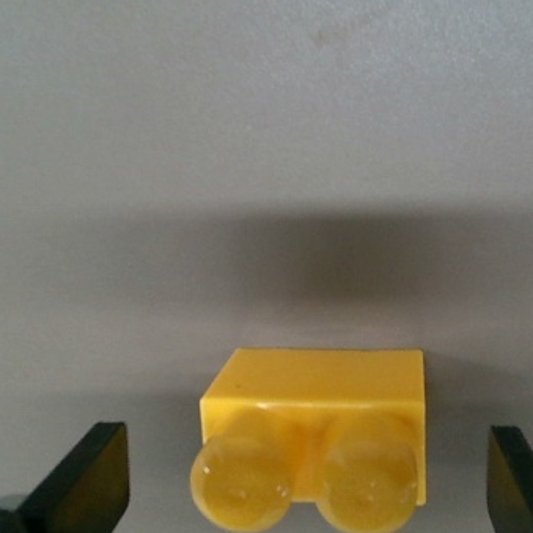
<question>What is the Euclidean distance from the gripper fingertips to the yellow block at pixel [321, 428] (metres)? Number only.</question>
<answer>0.004</answer>
